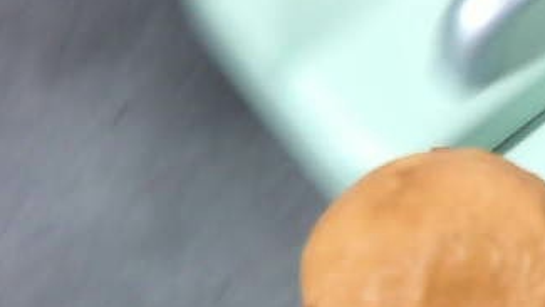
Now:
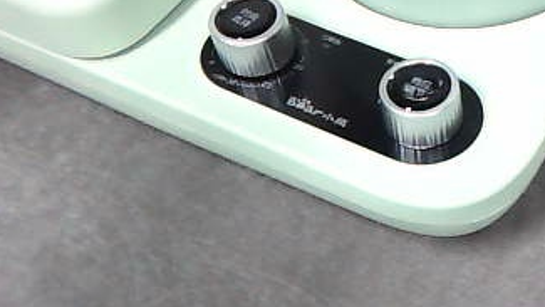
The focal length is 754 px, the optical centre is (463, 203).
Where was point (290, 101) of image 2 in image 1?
out of view
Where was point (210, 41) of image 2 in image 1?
hidden
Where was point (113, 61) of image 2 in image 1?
hidden
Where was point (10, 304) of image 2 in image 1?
out of view
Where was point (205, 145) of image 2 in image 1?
out of view
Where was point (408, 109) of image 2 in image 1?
out of view
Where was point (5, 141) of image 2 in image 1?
[255, 205]
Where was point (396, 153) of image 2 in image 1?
out of view
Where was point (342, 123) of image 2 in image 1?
out of view
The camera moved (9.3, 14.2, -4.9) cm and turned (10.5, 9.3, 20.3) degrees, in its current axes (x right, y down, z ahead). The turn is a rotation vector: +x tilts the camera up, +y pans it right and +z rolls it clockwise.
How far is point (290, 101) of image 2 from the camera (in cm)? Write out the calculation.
Match in image 1: out of view, so can't triangulate
Depth by eye ≈ 32.7 cm
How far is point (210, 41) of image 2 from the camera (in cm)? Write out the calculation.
Match in image 1: hidden, so can't triangulate
Depth by eye ≈ 34.3 cm
